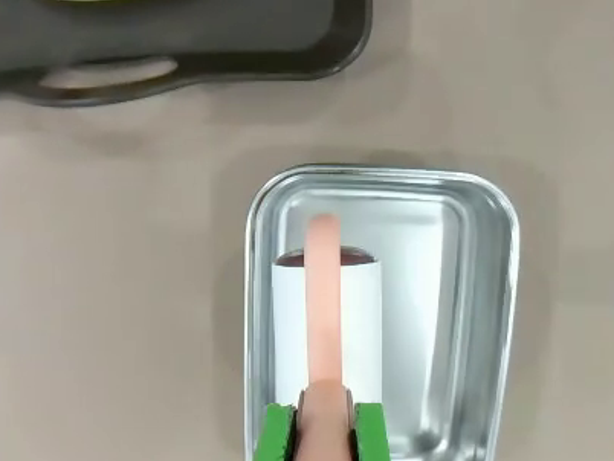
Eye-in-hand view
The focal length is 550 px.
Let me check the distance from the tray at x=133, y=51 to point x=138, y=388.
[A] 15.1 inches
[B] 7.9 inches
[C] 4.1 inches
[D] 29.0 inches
[B] 7.9 inches
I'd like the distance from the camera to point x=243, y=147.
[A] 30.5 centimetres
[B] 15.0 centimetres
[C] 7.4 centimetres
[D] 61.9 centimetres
[A] 30.5 centimetres
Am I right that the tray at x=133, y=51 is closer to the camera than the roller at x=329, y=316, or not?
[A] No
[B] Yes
[A] No
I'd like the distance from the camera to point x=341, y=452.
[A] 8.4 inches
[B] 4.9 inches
[B] 4.9 inches
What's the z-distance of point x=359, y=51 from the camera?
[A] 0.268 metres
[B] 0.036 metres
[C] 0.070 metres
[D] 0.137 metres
[A] 0.268 metres
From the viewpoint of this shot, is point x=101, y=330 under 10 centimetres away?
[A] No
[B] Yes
[A] No
